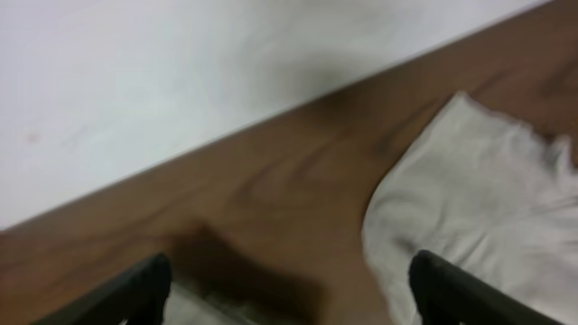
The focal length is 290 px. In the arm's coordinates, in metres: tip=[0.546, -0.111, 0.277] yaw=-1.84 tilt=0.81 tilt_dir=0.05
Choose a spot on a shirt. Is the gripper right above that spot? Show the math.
Shirt: at (479, 208)
Spot straight below the gripper: (362, 257)
Error right in the image ≈ 0.130 m
Error up in the image ≈ 0.054 m
Image right, in the arm's axes = (cos(yaw), sin(yaw)) = (cos(-1.84), sin(-1.84)) = (-0.266, -0.964)
Image up, in the arm's axes = (-sin(yaw), cos(yaw)) = (0.964, -0.266)
Move = error right · image right + error up · image up = 0.130 · (-0.266, -0.964) + 0.054 · (0.964, -0.266) = (0.017, -0.140) m
Goal = tip + move = (0.546, -0.111) + (0.017, -0.140) = (0.563, -0.251) m
Distance to move = √(0.017² + (-0.140)²) = 0.141 m
Lined up (within 0.02 m)? 0.141 ≥ 0.02, so no
